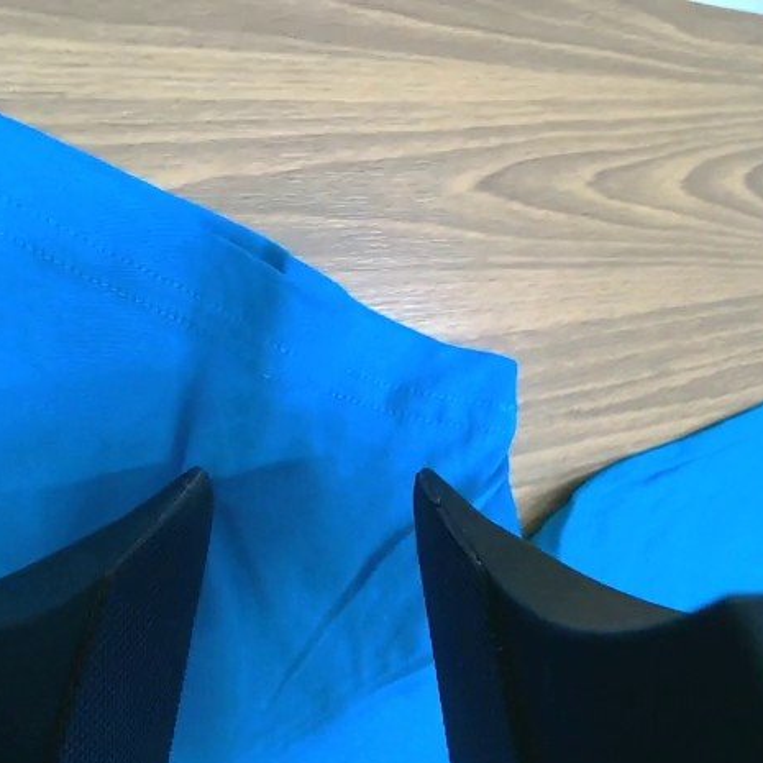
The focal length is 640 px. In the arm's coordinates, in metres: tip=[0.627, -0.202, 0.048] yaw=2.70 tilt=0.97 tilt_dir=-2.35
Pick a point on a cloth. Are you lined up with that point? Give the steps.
Cloth: at (74, 337)
Where the gripper would land if lowered vertically: (289, 477)
Gap right in the image ≈ -0.050 m
Gap up in the image ≈ 0.033 m
Image right, in the arm's axes = (cos(yaw), sin(yaw)) = (cos(2.70), sin(2.70)) = (-0.904, 0.427)
Image up, in the arm's axes = (-sin(yaw), cos(yaw)) = (-0.427, -0.904)
Move = gap right * image right + gap up * image up = -0.050 * (-0.904, 0.427) + 0.033 * (-0.427, -0.904) = (0.031, -0.051) m
New position = tip + move = (0.627, -0.202) + (0.031, -0.051) = (0.658, -0.253) m
Length of the move = sqrt(0.031^2 + (-0.051)^2) = 0.060 m
Lined up (within 0.02 m)? 0.060 >= 0.02, so no
